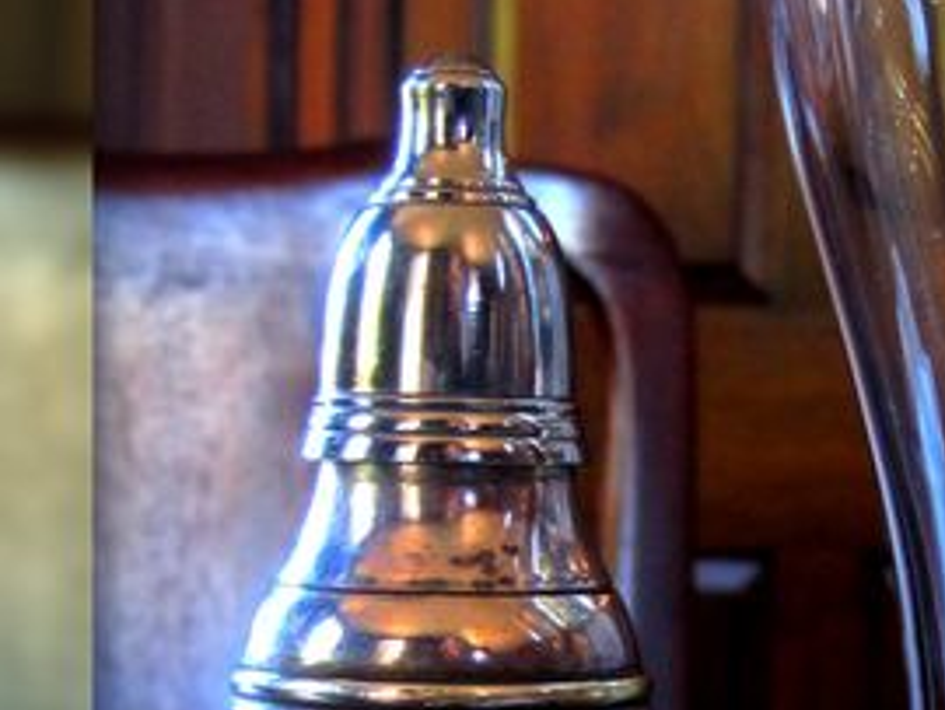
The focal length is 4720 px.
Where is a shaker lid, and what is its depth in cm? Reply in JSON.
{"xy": [446, 299], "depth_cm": 45.6}
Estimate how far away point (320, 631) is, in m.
0.442
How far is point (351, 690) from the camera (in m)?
0.438
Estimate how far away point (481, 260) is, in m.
0.460
